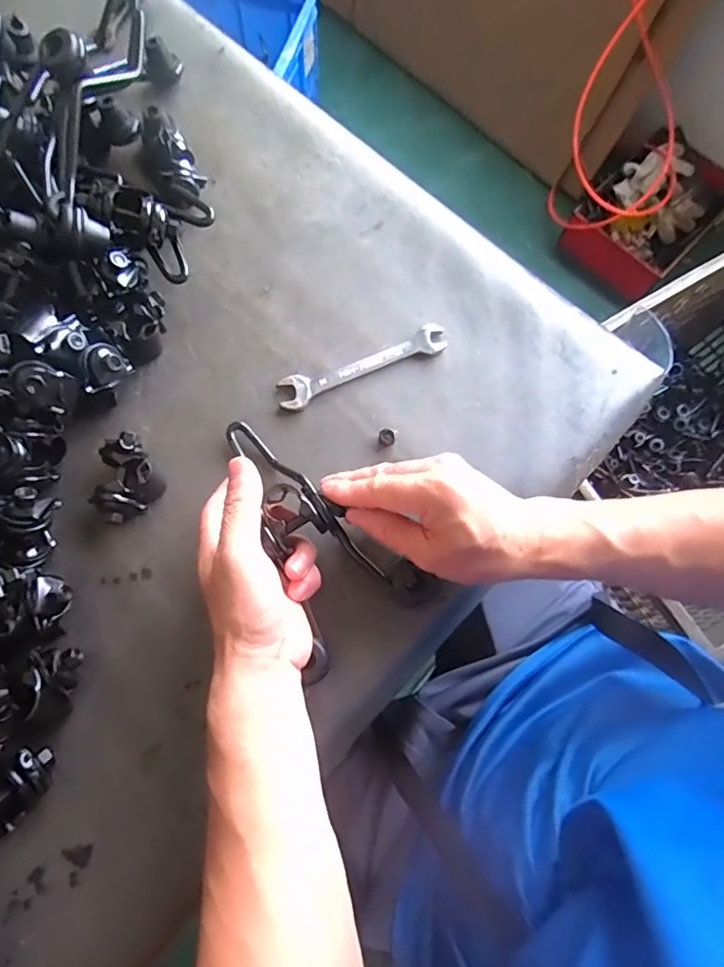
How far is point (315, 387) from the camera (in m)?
0.422
